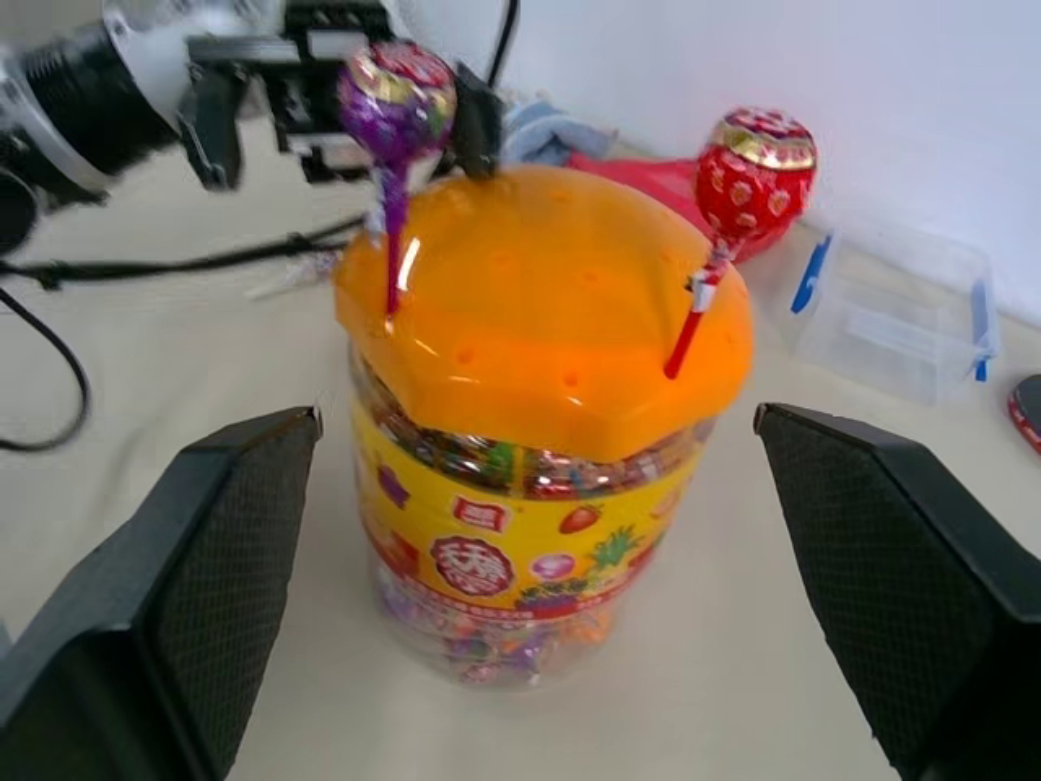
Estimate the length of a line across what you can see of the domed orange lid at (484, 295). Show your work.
True size ≈ 12.4 cm
Edge pixels: (339, 267), (749, 348)
Size in the image = √((749 − 339)² + (348 − 267)²) = 418 px
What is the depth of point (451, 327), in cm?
17.1
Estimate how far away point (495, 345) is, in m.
0.17
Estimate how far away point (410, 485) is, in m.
0.20
